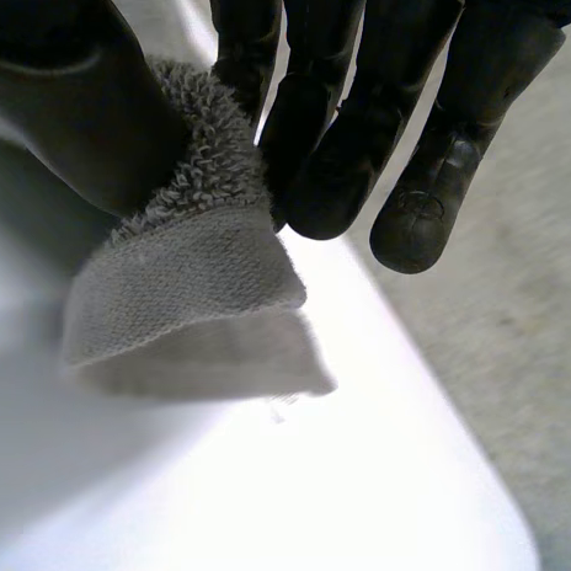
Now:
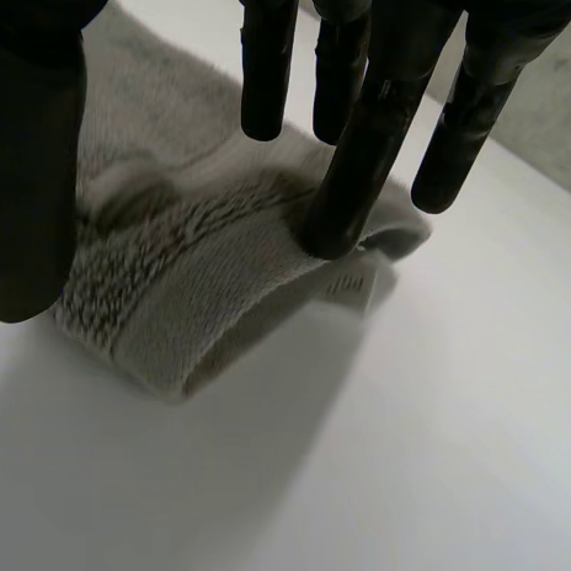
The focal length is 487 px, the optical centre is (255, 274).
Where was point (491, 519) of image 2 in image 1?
out of view
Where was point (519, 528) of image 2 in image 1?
out of view
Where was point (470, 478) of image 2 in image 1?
out of view
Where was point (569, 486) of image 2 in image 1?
out of view
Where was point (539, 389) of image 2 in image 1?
out of view
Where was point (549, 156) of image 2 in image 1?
[469, 400]
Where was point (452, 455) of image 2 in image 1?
out of view
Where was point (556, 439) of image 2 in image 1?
out of view
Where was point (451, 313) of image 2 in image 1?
out of view
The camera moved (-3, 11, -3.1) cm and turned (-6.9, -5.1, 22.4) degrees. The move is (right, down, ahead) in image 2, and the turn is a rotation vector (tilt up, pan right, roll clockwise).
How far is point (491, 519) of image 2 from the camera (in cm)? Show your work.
In image 1: out of view, so can't triangulate
Estimated depth ≈ 17.3 cm
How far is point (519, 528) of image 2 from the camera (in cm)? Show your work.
In image 1: out of view, so can't triangulate
Estimated depth ≈ 17.6 cm
